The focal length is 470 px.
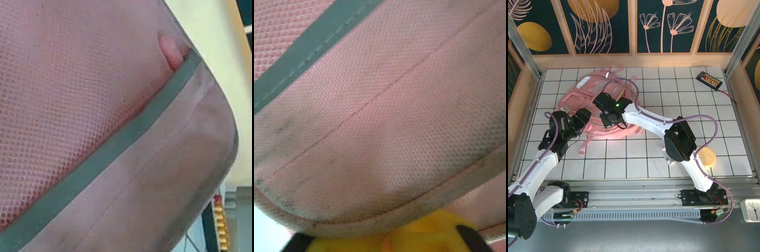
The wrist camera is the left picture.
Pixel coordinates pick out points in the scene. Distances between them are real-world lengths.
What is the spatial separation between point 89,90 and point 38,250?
76 millimetres

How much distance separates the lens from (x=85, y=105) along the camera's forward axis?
203 mm

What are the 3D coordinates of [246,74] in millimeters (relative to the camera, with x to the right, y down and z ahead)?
(166, -71, 708)

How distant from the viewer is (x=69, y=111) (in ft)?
0.64

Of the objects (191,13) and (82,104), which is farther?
(191,13)

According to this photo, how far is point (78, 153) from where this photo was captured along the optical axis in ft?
0.63

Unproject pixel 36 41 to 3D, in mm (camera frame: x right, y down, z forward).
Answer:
(-37, -35, 192)

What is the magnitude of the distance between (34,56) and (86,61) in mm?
32

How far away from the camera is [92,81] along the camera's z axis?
0.695 ft

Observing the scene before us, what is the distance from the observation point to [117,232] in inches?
7.73

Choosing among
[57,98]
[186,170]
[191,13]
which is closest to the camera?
[57,98]

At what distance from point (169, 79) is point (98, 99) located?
0.06 meters

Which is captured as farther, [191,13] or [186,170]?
[191,13]

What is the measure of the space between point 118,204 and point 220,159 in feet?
0.26

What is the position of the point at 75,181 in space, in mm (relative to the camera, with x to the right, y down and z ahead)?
(-20, 22, 186)

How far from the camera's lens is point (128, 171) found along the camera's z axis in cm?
21.2

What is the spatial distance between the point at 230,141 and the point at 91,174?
4.25 inches

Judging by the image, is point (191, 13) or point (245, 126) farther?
point (245, 126)

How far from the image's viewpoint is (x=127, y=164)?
21.3cm

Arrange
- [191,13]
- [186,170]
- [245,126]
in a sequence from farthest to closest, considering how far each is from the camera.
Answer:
[245,126]
[191,13]
[186,170]

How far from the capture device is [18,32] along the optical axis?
0.18 meters

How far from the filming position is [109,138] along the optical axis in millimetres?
208

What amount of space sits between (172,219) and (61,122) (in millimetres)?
71
